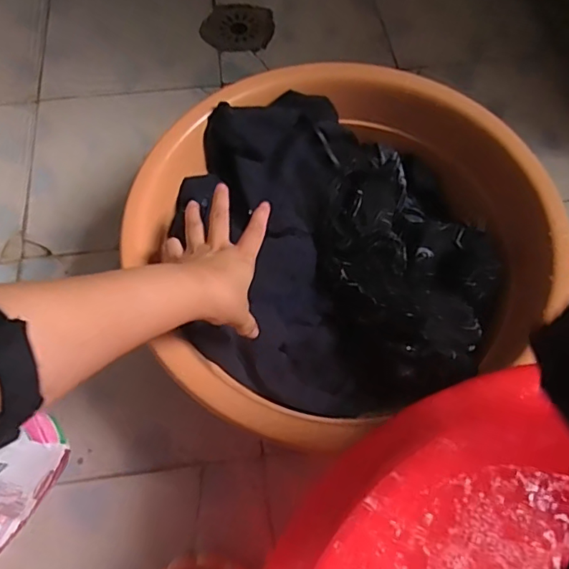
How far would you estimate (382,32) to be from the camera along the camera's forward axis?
0.935m

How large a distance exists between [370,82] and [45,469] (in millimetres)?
552

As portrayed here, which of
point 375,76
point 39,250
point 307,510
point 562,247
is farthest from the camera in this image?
point 39,250

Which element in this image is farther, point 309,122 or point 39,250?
point 39,250

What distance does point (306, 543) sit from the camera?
0.367m

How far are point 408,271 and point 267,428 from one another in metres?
0.241

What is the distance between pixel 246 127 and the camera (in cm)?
59.6

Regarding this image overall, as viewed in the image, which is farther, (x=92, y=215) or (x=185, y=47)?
(x=185, y=47)

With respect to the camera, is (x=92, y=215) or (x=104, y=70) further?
(x=104, y=70)

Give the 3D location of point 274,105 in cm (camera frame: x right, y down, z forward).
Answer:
(-1.3, -21.6, 61.8)

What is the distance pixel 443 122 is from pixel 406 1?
489 millimetres

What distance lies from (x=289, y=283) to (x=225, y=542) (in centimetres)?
29.4

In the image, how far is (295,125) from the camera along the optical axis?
1.994 feet

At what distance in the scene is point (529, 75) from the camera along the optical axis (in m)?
0.836

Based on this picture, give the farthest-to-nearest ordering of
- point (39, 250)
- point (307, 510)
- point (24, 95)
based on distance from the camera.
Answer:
point (24, 95) → point (39, 250) → point (307, 510)

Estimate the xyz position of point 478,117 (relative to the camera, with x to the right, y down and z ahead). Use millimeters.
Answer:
(217, -187, 572)

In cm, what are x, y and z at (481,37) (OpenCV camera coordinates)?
(34.5, -43.2, 89.3)

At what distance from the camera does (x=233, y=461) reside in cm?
59.4

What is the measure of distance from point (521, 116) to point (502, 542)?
63.3 cm

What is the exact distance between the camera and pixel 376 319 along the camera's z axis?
0.567 metres

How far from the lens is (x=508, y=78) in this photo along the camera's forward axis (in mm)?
844

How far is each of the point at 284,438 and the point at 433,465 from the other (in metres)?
0.181

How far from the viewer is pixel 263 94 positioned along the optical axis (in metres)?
0.618
